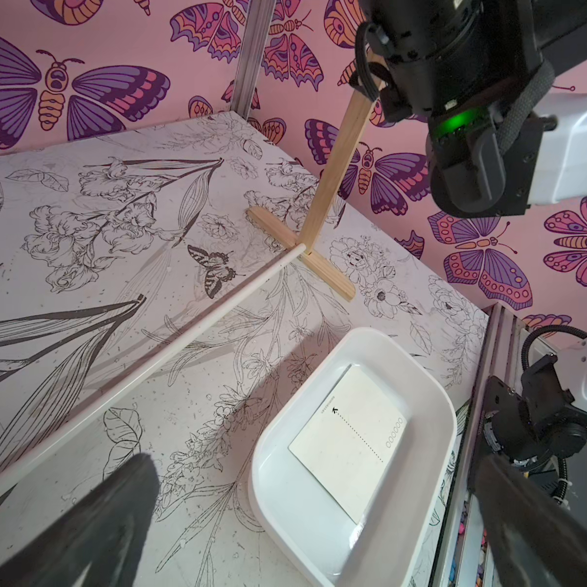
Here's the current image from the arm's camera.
Along the viewing direction, how far away is the thin white dowel near (x=119, y=386)? Measure in inches. A rough figure will do. Just the number.
12
What's the lateral misalignment of the thin white dowel near (x=119, y=386) relative to the jaws? Measure in inches. A rough figure will do. Just the number. Use signs: + is right.
-7
